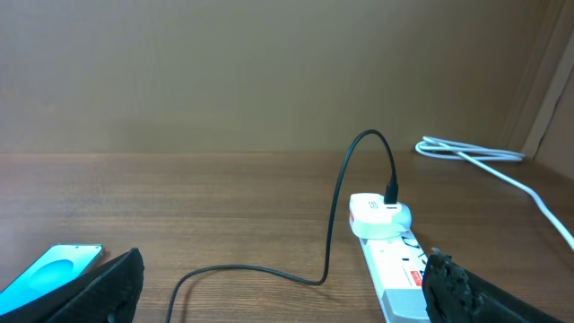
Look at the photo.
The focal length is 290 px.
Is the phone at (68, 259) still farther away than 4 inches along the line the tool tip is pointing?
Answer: Yes
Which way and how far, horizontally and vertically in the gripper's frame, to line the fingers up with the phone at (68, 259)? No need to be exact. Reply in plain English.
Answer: The in-plane displacement from the gripper axis to the phone at (68, 259) amounts to 26 centimetres to the left and 18 centimetres down.
